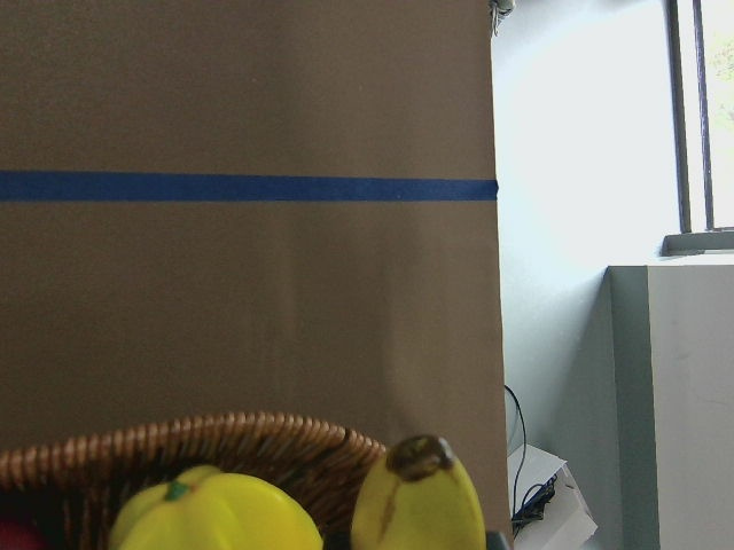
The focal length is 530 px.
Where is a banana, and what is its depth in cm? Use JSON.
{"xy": [416, 497], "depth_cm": 12.3}
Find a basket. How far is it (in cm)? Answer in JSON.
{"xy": [75, 484], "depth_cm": 15.7}
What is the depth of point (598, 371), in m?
1.291
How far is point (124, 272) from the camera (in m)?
0.189
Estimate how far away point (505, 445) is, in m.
0.264
